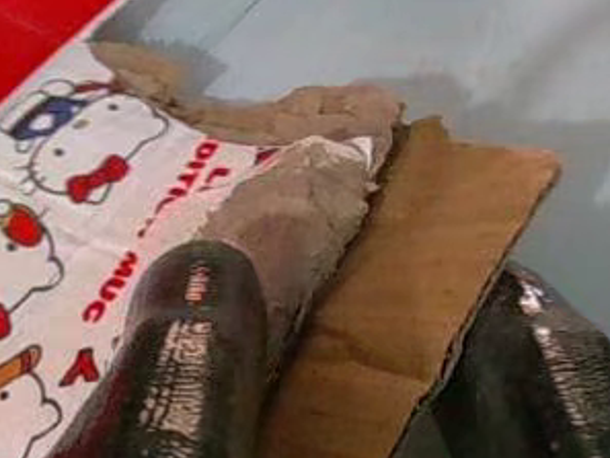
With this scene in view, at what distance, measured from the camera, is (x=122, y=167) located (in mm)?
145

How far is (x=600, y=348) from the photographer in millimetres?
74

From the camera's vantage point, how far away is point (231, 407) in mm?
68

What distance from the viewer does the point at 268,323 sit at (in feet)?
0.31

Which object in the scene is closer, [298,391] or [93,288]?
[298,391]

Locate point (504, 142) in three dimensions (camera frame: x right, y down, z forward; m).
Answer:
(0.030, -0.013, 0.125)

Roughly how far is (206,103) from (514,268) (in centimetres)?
8.8

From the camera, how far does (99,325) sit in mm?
121

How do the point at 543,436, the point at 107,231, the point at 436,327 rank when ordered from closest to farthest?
the point at 543,436 → the point at 436,327 → the point at 107,231

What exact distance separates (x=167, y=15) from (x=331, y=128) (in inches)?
2.18

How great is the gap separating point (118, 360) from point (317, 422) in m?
0.02

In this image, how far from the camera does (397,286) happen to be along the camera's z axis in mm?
98

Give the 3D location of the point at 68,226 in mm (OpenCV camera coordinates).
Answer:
(-40, 0, 138)

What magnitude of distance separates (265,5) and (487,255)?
0.08 meters

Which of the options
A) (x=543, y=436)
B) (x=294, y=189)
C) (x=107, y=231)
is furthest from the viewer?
(x=107, y=231)

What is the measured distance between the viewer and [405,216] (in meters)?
0.11

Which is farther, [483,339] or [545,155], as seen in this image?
[545,155]

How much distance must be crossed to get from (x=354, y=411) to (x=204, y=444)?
27 millimetres

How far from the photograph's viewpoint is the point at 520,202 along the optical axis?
10.5 centimetres

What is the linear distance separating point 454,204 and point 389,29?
4.5 centimetres

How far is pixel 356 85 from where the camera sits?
0.14 m

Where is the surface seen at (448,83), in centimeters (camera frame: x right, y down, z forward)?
(2.3, -2.3, 13.1)
